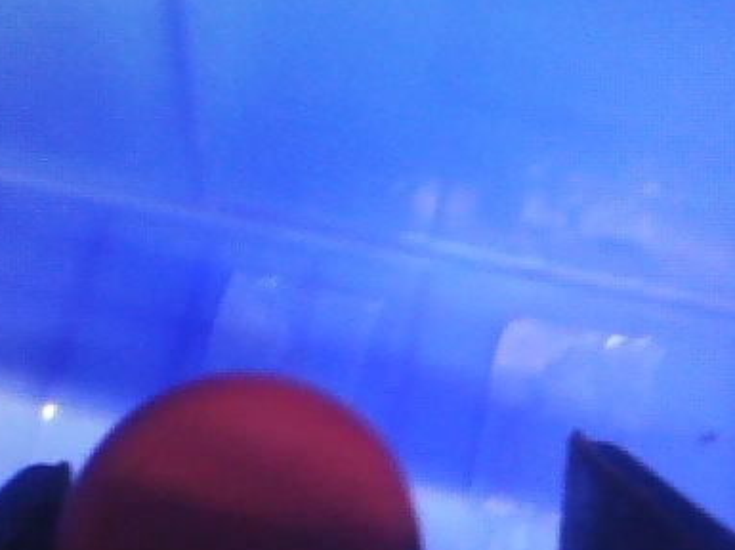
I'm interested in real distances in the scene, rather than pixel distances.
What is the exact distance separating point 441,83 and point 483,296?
0.214 ft

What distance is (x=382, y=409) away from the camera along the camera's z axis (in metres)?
0.181

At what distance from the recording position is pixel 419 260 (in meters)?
0.184

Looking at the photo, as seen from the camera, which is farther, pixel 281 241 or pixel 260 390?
pixel 281 241

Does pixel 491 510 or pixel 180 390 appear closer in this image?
pixel 180 390

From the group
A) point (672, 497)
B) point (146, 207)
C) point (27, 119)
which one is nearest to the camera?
point (672, 497)

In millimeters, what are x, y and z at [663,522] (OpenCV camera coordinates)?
(29, 24, 94)

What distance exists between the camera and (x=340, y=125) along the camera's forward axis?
5.77 inches

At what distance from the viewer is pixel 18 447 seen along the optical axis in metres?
0.170

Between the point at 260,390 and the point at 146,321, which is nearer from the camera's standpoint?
the point at 260,390

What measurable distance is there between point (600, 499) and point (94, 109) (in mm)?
102

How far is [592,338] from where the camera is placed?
189 mm

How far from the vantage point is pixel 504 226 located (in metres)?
0.165

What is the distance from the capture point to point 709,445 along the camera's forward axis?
7.24 inches

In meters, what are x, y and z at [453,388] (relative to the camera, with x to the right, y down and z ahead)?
(0.017, 0.022, 0.183)

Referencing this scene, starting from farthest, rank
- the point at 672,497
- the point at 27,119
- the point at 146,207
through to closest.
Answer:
1. the point at 146,207
2. the point at 27,119
3. the point at 672,497

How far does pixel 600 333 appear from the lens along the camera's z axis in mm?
189

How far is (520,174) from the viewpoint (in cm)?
15.0

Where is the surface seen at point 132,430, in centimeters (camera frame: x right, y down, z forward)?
(-2.5, 1.7, 10.0)

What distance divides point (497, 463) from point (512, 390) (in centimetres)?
1.5

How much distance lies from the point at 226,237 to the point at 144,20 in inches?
2.44

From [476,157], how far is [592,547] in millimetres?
63

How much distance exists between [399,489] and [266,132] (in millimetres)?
70
